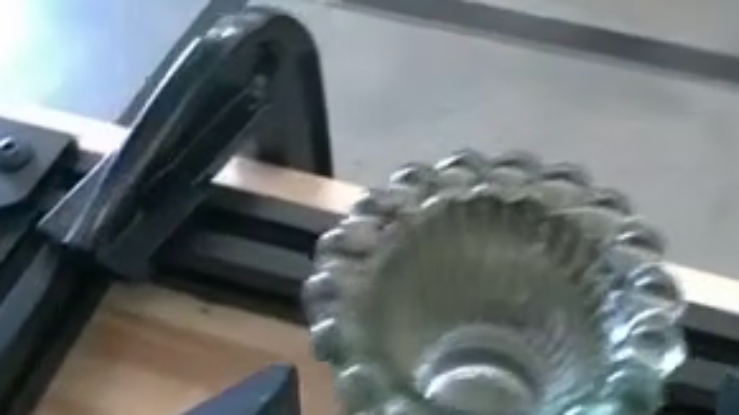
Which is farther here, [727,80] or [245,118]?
[727,80]

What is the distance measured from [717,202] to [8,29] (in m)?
1.33

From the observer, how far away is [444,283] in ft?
0.30

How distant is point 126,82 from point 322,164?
136.8 centimetres

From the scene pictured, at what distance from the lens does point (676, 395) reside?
168 mm

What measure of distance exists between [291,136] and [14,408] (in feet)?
0.31

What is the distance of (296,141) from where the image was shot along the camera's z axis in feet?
0.74

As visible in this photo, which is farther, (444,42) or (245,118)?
(444,42)

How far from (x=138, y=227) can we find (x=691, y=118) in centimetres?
135.7

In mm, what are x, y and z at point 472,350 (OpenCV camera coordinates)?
(12, 16, 91)

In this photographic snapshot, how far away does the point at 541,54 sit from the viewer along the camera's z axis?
151.1 centimetres

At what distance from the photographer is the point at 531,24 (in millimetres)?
1567

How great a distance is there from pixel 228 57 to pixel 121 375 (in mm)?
73

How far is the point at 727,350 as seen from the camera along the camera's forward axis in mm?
170

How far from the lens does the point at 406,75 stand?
4.917ft

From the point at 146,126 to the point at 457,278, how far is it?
0.346ft

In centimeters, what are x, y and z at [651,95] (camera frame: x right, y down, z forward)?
(49.7, -19.7, 142.5)

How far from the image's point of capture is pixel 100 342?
18.7 centimetres

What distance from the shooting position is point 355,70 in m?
1.52

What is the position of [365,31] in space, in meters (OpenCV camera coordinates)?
(-0.002, -0.328, 1.579)
